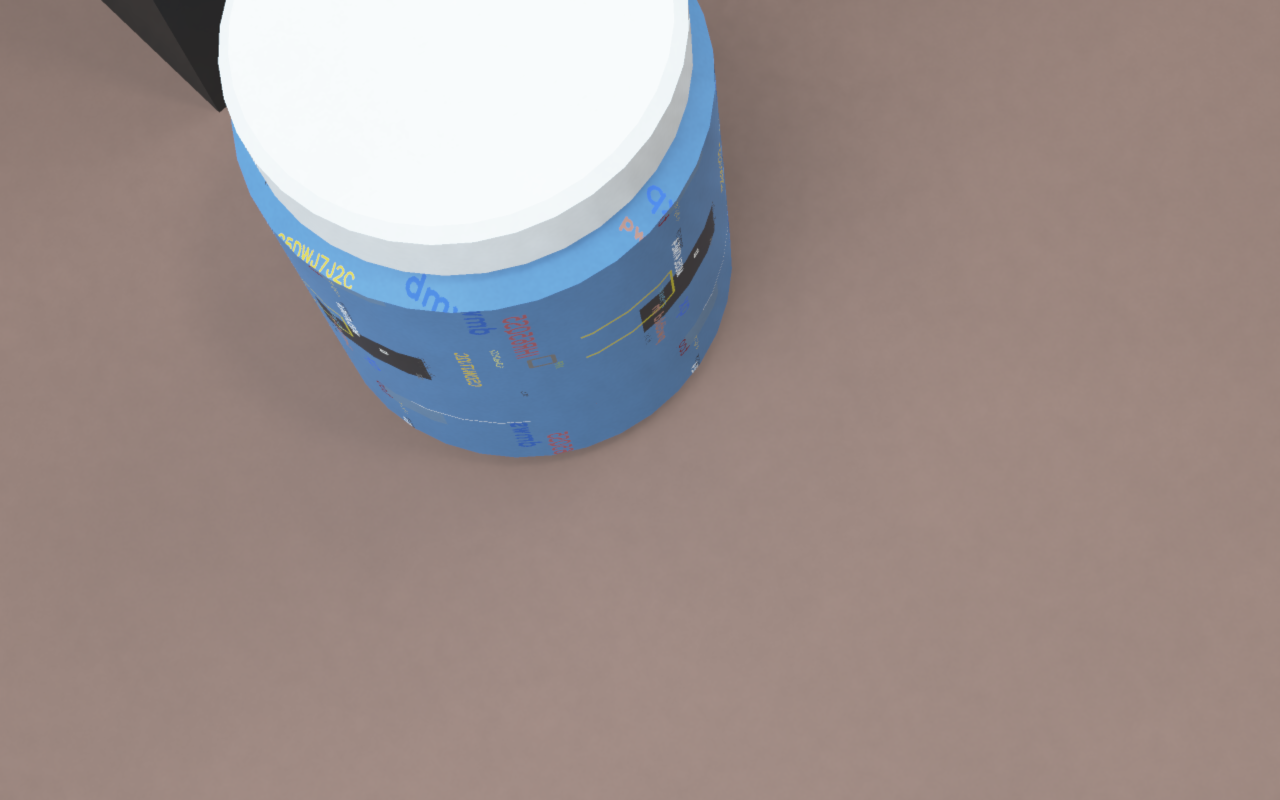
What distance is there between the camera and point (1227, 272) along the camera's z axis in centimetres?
37.1

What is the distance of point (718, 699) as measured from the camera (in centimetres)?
35.2

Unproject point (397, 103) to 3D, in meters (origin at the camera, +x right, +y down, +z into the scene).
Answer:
(-0.035, -0.043, 0.288)

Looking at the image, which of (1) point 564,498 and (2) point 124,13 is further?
(2) point 124,13

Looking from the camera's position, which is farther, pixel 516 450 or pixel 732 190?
pixel 732 190

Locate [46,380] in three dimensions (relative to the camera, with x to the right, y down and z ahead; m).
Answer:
(-0.114, -0.004, 0.383)

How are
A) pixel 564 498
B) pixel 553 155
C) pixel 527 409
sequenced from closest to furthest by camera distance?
1. pixel 553 155
2. pixel 527 409
3. pixel 564 498

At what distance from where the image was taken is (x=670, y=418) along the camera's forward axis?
1.215 feet

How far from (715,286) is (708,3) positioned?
0.249 ft

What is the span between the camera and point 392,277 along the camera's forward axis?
0.298 m

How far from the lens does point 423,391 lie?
33.8 centimetres

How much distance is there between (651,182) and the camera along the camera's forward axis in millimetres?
299

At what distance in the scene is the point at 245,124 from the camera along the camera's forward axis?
0.950 feet

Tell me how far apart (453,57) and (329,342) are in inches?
4.10

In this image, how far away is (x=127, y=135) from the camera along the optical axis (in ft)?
1.312

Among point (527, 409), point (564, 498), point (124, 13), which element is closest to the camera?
point (527, 409)

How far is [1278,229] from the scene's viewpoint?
0.373 meters

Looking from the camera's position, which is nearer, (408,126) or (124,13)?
(408,126)

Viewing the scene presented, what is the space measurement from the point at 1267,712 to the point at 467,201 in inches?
6.61

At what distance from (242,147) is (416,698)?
10.6 centimetres

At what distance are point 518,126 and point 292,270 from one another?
0.114m

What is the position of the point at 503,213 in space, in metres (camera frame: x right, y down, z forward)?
(-0.019, -0.026, 0.281)
